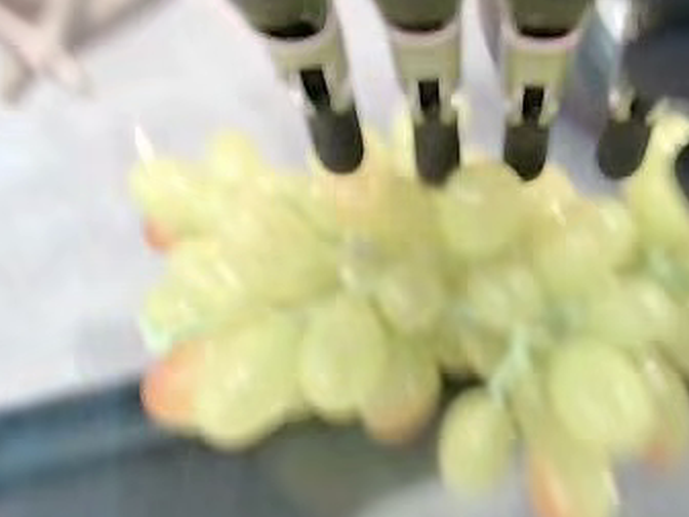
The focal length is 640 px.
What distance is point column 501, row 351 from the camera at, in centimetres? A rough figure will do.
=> 15 cm
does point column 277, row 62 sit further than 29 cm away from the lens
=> no
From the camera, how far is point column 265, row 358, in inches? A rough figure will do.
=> 6 in
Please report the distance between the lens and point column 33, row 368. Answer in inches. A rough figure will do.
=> 11 in
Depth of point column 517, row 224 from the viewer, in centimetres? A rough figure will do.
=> 16 cm
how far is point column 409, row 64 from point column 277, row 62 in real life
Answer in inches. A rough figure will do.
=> 1 in
